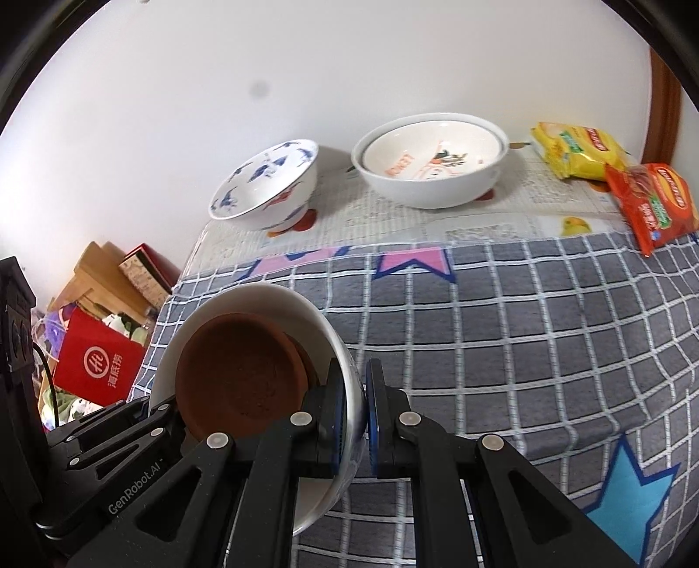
Query: Report the depth value at the spot at (199, 149).
(A) 18 cm (B) 39 cm
Result: (B)
Query: i need the depth for the brown dish located at (240, 372)
(A) 12 cm (B) 21 cm (C) 62 cm (D) 36 cm
Result: (A)
Query: I want the depth gap: how far behind the spot at (366, 312) is the spot at (302, 89)?
(A) 10 cm (B) 6 cm
Result: (B)
Query: Does the gap between the lens and the spot at (553, 186) exceed 56 cm?
(A) No (B) Yes
Result: (A)
Query: distance camera the spot at (373, 237)
(A) 54 cm (B) 92 cm (C) 157 cm (D) 31 cm
Result: (D)
